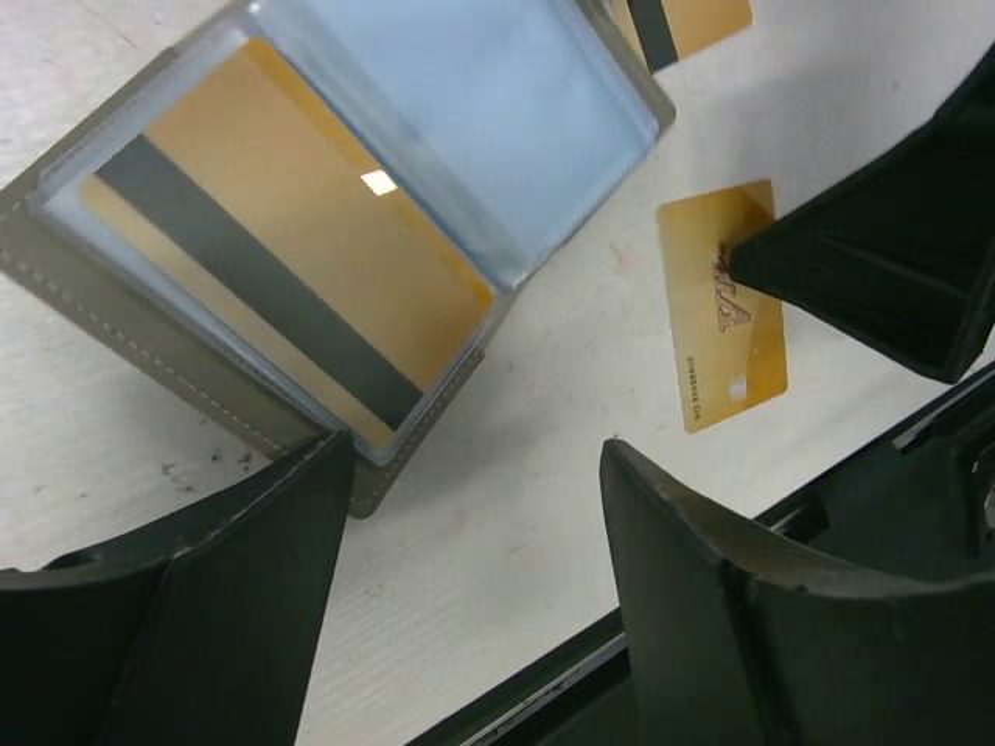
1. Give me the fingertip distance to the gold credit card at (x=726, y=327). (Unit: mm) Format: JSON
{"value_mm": 126}
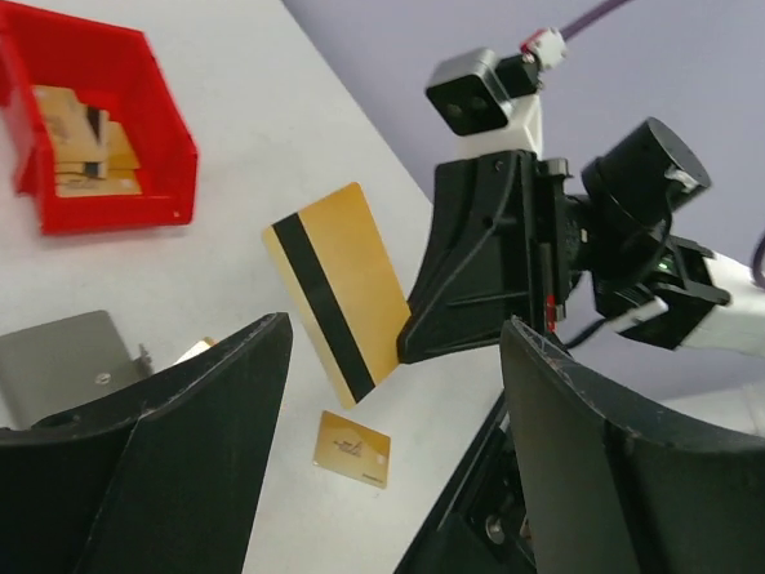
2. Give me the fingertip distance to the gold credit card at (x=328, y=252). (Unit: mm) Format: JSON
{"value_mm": 65}
